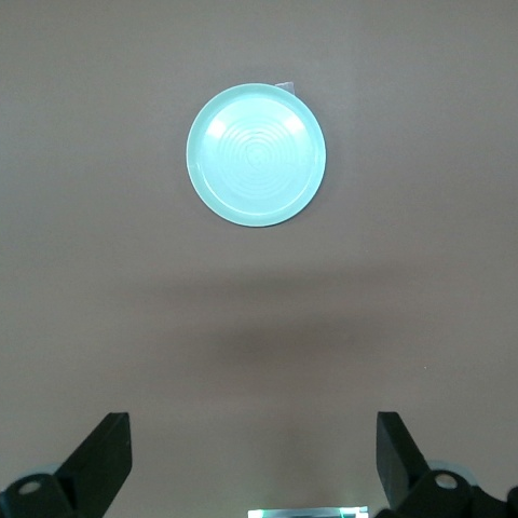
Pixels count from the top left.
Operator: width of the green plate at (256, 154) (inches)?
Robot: The width of the green plate at (256, 154) is 7.3 in.
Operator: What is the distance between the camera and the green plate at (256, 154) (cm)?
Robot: The z-distance from the camera to the green plate at (256, 154) is 56.4 cm.
